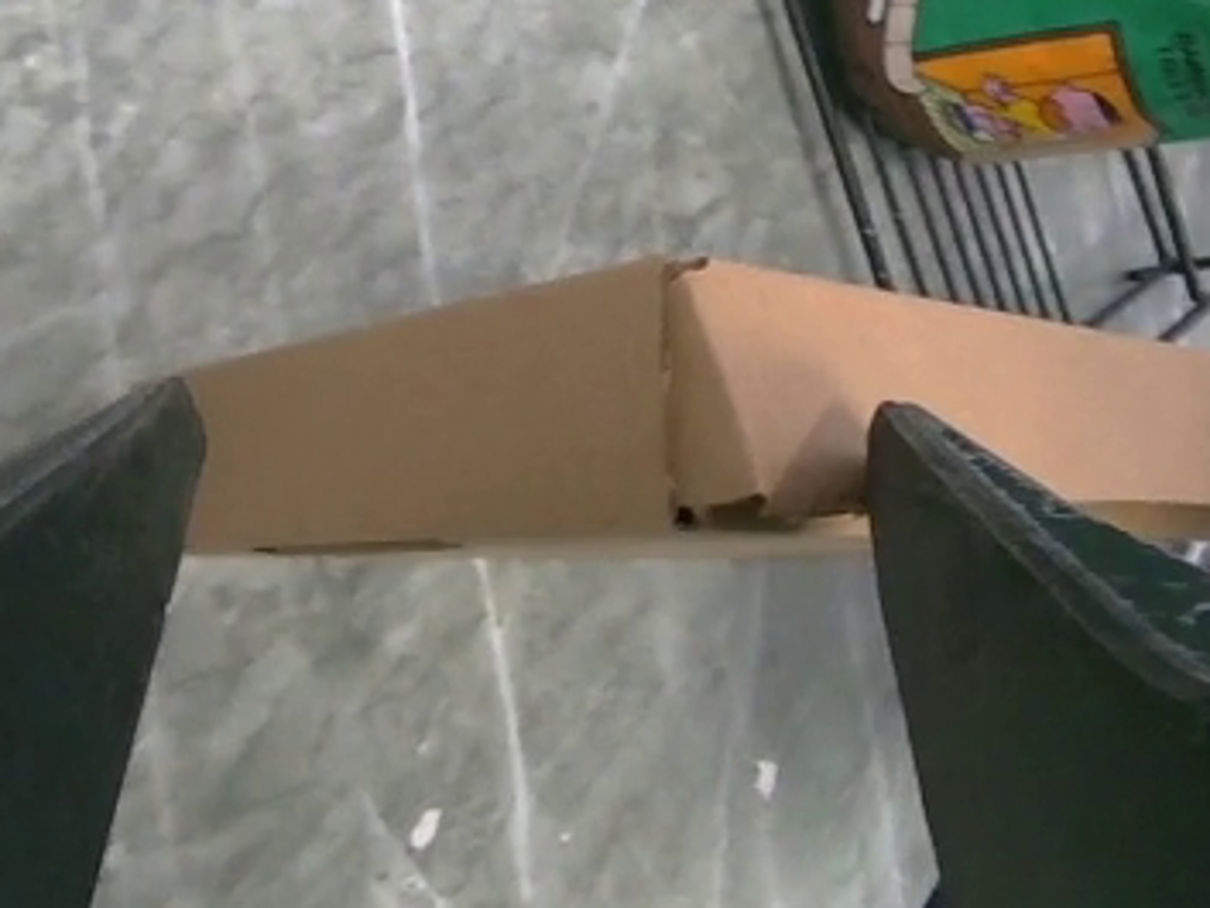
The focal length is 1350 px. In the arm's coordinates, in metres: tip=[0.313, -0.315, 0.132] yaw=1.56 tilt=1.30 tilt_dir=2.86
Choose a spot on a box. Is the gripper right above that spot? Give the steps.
Box: at (639, 409)
Where the gripper would land: (264, 475)
Offset right in the picture ≈ 0.008 m
Offset up in the picture ≈ 0.001 m
Picture right, in the arm's axes = (cos(yaw), sin(yaw)) = (cos(1.56), sin(1.56)) = (0.011, 1.000)
Picture up, in the arm's axes = (-sin(yaw), cos(yaw)) = (-1.000, 0.011)
Move = offset right × picture right + offset up × picture up = 0.008 × (0.011, 1.000) + 0.001 × (-1.000, 0.011) = (-0.001, 0.008) m
Goal = tip + move = (0.313, -0.315) + (-0.001, 0.008) = (0.312, -0.307) m
Length of the move = √((-0.001)² + 0.008²) = 0.008 m
Lined up (within 0.02 m)? 0.008 < 0.02, so yes
